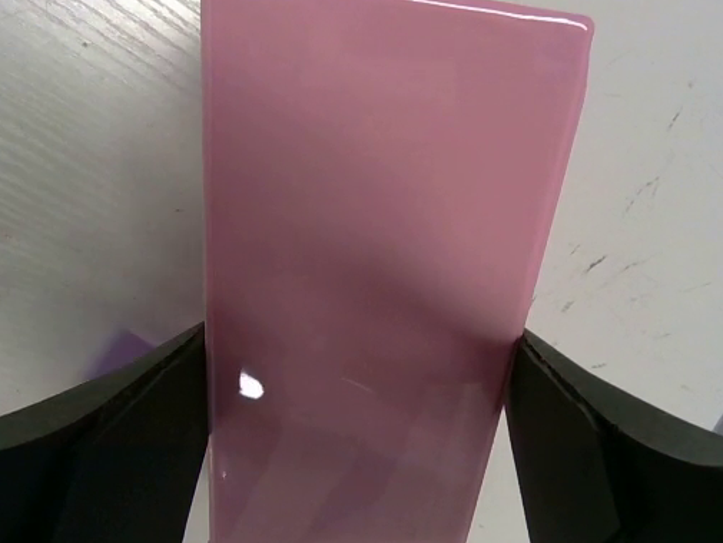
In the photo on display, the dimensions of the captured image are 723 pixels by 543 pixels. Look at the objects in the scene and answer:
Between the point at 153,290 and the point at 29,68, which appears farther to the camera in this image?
the point at 153,290

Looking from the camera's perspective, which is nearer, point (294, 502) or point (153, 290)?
point (294, 502)

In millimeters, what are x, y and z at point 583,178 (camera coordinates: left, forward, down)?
(-105, 260, -44)

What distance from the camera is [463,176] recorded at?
112mm

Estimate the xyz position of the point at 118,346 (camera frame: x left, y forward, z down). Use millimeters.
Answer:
(91, 212, 28)

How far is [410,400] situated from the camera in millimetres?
132

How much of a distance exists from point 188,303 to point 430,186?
0.134 metres

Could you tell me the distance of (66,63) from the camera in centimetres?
18.1

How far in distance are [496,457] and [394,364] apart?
19.4cm

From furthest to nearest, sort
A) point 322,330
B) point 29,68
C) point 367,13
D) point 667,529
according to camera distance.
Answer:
point 29,68 > point 322,330 > point 367,13 > point 667,529

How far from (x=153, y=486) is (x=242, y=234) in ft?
0.167

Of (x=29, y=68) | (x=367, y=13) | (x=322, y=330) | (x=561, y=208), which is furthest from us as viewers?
(x=561, y=208)

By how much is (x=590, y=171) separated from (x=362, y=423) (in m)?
0.186

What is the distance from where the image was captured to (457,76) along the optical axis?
10.5cm

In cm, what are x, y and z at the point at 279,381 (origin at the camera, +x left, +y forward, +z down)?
(1.9, 13.0, 2.5)

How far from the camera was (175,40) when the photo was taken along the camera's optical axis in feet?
0.621

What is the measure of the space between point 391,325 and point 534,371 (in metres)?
0.032

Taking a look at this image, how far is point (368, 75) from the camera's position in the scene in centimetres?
10.3

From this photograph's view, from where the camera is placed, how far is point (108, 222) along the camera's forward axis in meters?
0.199

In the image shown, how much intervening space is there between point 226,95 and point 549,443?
0.088 meters

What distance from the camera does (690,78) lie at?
0.868 ft

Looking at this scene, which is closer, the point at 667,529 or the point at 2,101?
the point at 667,529

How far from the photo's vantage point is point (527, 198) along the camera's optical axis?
115 millimetres
